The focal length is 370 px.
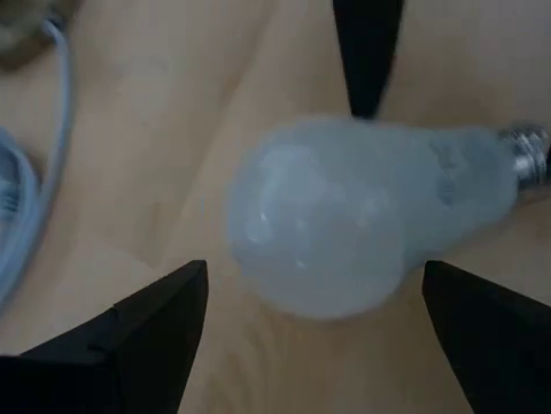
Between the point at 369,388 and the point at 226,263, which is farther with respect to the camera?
the point at 226,263

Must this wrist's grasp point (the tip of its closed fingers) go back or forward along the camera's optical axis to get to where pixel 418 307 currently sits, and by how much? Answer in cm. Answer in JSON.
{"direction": "forward", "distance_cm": 3.0}

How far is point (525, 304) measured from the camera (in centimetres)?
7.5

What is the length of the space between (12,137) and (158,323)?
210 millimetres

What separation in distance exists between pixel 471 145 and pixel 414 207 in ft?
0.096

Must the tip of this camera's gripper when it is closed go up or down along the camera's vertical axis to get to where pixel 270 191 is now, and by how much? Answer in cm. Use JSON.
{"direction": "up", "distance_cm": 2.5}

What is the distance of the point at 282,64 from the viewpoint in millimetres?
190

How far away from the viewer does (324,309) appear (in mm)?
111

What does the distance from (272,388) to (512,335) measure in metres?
0.097

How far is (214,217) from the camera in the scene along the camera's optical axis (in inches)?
6.77

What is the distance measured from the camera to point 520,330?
68 mm

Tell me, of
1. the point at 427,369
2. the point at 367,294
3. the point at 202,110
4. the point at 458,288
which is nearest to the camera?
the point at 458,288

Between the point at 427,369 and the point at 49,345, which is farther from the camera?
the point at 427,369

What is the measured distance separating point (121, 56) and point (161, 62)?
29 mm

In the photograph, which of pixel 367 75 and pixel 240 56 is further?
pixel 240 56

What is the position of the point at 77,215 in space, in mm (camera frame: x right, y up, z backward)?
(-102, -4, -191)

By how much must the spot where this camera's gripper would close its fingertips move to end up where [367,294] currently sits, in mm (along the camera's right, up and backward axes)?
(16, -6, -2)

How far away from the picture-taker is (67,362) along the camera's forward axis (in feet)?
0.156

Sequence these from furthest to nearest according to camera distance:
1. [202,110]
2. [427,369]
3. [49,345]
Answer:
1. [202,110]
2. [427,369]
3. [49,345]

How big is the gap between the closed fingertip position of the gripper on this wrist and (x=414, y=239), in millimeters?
32

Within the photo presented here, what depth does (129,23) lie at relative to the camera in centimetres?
22.8

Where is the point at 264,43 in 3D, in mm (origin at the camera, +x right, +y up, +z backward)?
(-6, 87, -197)

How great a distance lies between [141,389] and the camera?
0.218 feet

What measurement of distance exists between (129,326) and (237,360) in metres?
0.092

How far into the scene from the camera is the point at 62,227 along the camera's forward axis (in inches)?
7.53

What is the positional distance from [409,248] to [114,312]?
8.2 centimetres

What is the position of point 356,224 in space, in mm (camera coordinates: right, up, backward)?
(23, -5, -104)
